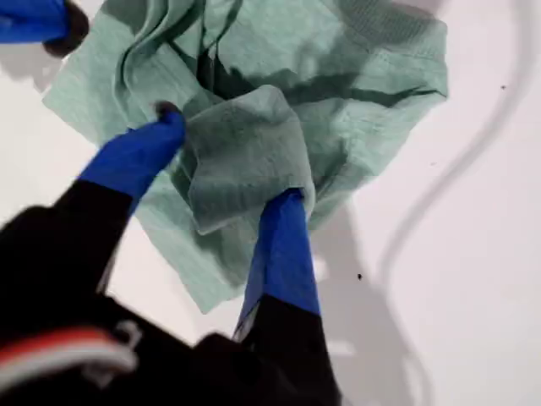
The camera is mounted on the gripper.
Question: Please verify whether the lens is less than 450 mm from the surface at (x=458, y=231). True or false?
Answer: true

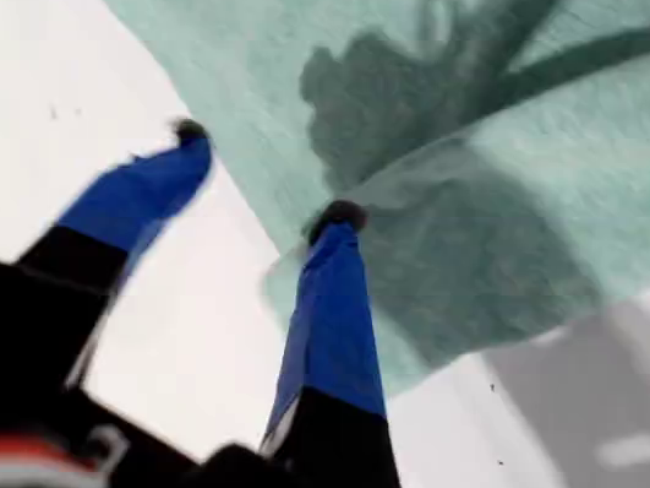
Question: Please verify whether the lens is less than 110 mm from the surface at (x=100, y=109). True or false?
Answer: false

